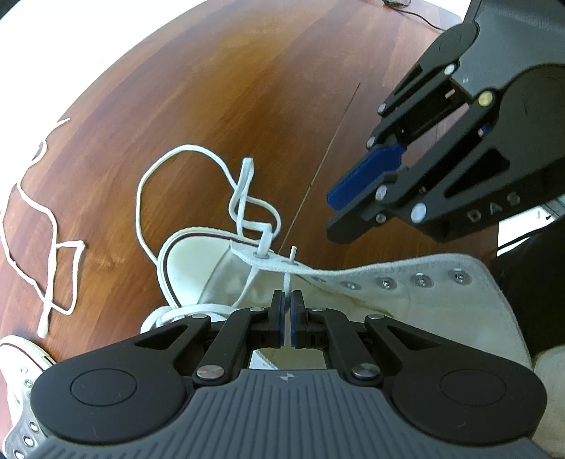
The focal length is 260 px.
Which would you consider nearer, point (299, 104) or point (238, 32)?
point (299, 104)

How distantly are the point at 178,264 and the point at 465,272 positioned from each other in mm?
178

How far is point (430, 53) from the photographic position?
11.5cm

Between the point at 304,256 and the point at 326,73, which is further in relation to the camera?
the point at 326,73

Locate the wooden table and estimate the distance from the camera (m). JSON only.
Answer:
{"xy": [211, 88], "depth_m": 0.317}

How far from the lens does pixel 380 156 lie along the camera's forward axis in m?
0.133

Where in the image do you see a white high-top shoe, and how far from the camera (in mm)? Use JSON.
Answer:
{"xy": [405, 300], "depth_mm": 142}

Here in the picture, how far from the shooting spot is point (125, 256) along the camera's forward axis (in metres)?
0.229

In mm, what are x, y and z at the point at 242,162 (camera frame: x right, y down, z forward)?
(-45, -69, 245)

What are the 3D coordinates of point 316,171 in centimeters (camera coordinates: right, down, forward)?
(2.6, -6.4, 26.6)

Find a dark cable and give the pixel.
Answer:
[417,15]

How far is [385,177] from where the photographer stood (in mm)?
115

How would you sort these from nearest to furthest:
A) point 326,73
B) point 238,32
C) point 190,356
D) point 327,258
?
point 190,356, point 327,258, point 326,73, point 238,32

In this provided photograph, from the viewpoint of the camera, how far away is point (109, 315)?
0.676 ft

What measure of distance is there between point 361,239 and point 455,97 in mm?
156

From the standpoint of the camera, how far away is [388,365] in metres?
0.072

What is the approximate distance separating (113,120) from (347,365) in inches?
16.25

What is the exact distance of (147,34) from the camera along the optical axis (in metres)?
0.404

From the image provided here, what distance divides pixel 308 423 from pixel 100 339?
0.251 meters

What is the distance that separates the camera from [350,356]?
0.233 feet
